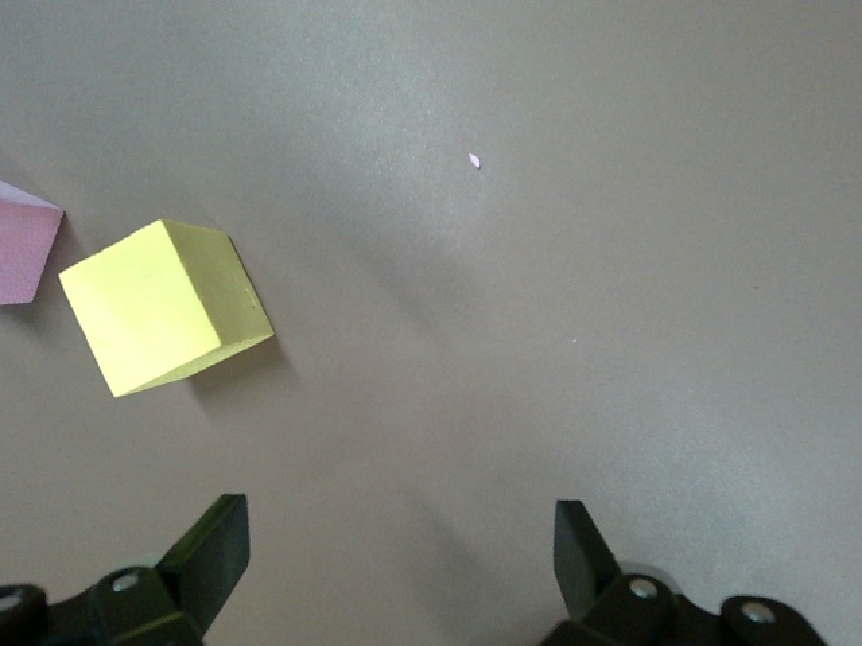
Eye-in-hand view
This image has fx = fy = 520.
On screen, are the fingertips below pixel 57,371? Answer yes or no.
Yes.
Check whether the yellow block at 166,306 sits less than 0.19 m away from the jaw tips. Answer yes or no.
yes
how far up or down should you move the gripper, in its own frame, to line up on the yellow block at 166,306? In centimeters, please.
You'd move 6.6 cm up.
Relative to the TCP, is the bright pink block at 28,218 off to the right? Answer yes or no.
no
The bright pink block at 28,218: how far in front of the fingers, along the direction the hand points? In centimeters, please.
About 12.4 cm along the axis.
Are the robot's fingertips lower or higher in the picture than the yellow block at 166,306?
The robot's fingertips are lower in the picture.
